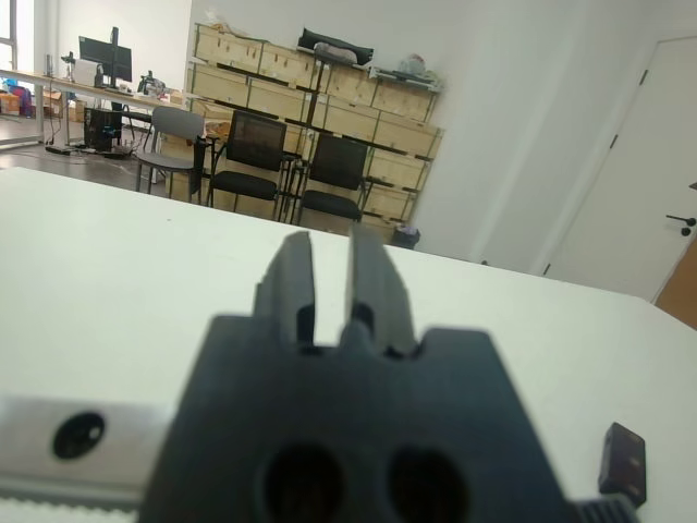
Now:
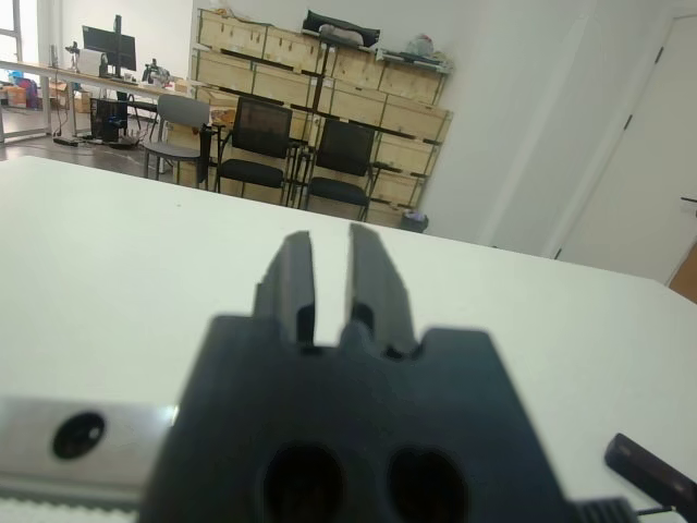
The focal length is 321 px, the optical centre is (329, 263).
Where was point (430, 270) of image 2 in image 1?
[421, 288]
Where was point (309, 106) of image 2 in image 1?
[304, 120]
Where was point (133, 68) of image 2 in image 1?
[129, 79]
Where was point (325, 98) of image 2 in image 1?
[319, 113]
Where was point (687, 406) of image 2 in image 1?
[674, 427]
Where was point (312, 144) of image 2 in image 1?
[305, 158]
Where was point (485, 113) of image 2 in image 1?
[475, 131]
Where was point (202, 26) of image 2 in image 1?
[198, 40]
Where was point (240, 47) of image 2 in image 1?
[236, 62]
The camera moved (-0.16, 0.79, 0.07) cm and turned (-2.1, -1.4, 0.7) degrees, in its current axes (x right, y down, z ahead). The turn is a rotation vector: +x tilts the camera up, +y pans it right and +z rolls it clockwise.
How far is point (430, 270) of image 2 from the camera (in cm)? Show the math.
Match in image 1: (421, 288)
Lens distortion: small
Without the rotation = (421, 288) rotated by (2.1, 1.4, -0.7) degrees = (430, 275)
Disparity in y = 275 − 270 = 5 px, too small to triangulate
Depth by eye ≈ 53.2 cm
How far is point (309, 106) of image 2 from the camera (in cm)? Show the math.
Match in image 1: (304, 120)
Lens distortion: small
Without the rotation = (304, 120) rotated by (2.1, 1.4, -0.7) degrees = (310, 106)
Disparity in x = 310 − 309 = 1 px, too small to triangulate
Depth by eye ≈ 279.4 cm
